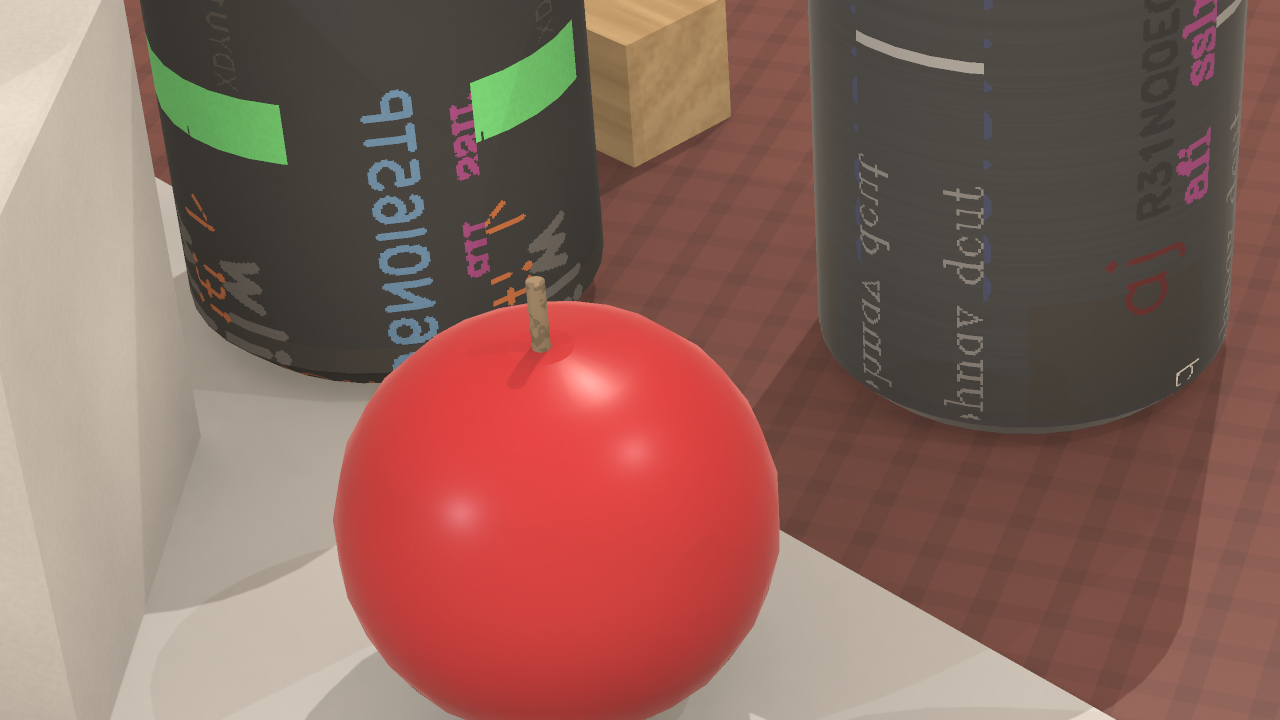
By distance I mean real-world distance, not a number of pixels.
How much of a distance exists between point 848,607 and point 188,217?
0.423 feet

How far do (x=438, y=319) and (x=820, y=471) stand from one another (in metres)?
0.066

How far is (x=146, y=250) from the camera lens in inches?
17.11

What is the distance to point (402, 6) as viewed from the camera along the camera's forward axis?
0.435 m

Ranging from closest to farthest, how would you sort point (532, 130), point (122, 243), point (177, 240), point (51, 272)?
1. point (51, 272)
2. point (122, 243)
3. point (532, 130)
4. point (177, 240)

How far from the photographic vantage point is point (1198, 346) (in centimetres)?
45.6

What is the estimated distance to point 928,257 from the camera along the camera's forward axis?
43.9cm

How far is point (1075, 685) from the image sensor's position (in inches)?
16.00

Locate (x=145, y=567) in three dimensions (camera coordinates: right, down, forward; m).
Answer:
(-0.073, 0.030, 0.431)

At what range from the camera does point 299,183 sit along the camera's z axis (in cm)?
45.1

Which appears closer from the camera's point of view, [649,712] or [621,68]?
[649,712]

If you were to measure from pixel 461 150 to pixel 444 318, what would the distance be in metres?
0.030

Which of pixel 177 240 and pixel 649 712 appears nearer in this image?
pixel 649 712

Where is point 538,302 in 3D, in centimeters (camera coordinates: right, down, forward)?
(-1.3, -0.7, 37.7)

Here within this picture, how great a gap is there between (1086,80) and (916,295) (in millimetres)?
46

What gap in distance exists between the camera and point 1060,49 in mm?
415

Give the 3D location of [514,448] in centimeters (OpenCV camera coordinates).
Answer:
(-1.6, 1.1, 37.1)

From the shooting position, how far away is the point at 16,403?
36.9 centimetres

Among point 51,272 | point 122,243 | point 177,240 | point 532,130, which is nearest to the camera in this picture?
point 51,272

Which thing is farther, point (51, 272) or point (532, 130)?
point (532, 130)

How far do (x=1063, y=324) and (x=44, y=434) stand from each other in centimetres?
15.4

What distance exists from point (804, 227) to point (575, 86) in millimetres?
63

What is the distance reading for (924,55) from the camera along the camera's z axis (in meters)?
0.421
